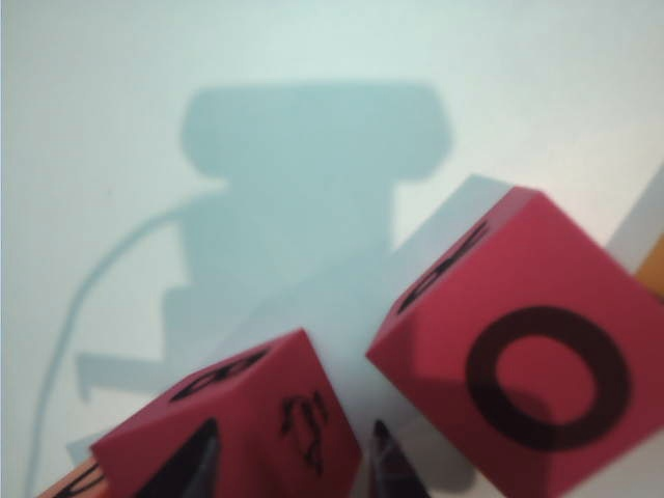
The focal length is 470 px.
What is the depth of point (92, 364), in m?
0.19
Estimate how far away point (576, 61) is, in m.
0.13
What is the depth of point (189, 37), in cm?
15.8
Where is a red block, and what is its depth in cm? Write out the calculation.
Location: (524, 342)
Edge pixels: (451, 441), (621, 270)
Apparent size = √((621 - 451)² + (441 - 270)²) = 241 px
Physical size ≈ 5.0 cm
Distance from the camera = focal length × physical size / apparent size = 470 × 5.0 / 241 = 9.8 cm
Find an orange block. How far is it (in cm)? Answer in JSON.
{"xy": [84, 482], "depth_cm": 15.5}
